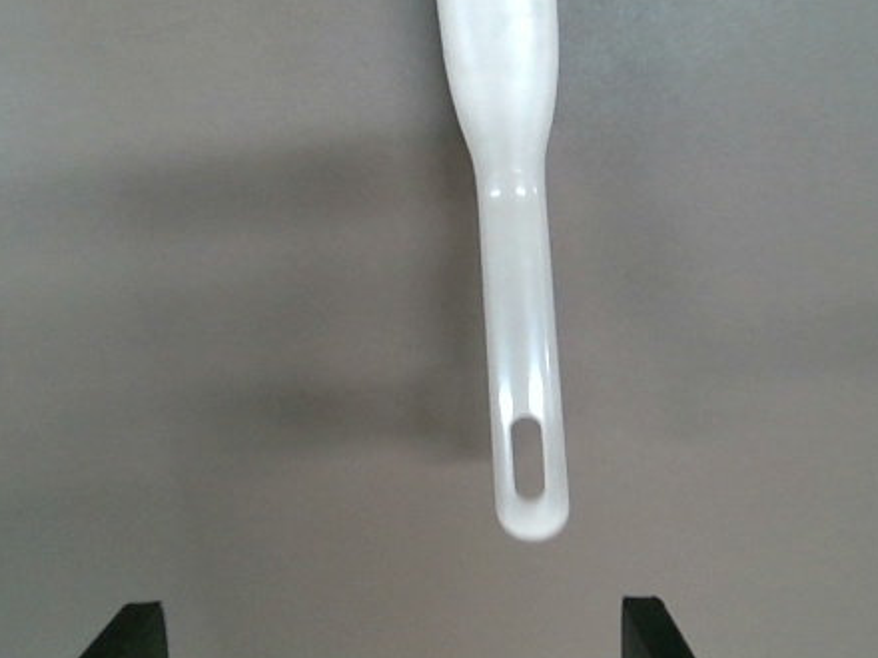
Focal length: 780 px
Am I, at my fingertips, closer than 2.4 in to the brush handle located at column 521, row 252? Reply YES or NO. NO
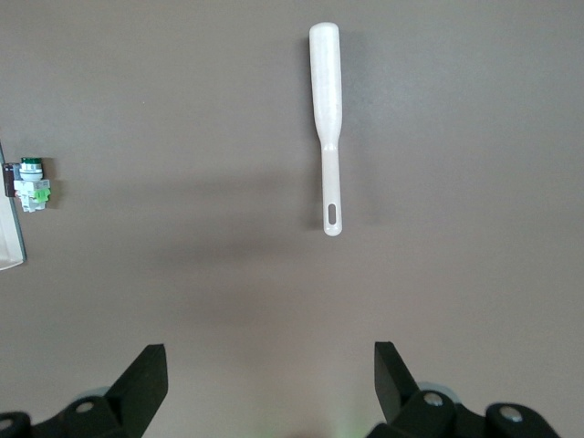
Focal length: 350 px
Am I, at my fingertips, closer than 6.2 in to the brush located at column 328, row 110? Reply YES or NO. NO
